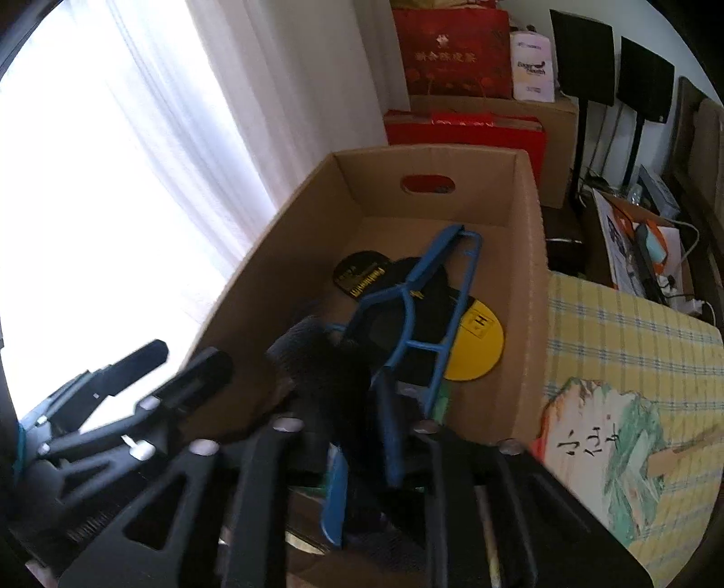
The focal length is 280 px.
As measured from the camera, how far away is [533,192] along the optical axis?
0.178 m

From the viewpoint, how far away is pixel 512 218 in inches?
10.90

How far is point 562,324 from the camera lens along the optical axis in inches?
8.80

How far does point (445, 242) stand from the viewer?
0.294 m

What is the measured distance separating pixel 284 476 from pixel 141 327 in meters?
0.330

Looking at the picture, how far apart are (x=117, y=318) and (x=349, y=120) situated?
40.0 centimetres

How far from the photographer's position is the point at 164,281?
28.2 cm

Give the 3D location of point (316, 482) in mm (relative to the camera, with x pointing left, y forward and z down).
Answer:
(11, 67, 53)

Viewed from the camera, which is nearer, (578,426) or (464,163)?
(578,426)

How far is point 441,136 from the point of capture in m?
0.430

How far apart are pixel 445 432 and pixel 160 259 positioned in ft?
1.078

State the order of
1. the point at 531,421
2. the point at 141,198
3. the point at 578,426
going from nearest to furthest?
the point at 531,421, the point at 578,426, the point at 141,198

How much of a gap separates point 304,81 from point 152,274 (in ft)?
0.989

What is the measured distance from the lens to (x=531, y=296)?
0.444ft

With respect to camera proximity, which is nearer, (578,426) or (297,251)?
(578,426)

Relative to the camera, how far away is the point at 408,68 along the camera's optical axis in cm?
40.9

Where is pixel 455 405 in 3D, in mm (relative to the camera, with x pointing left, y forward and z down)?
(-84, 211, 88)

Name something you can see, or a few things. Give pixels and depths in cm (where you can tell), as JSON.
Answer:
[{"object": "yellow disc", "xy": [480, 344], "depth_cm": 23.3}, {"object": "yellow checked cloth", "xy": [634, 344]}]
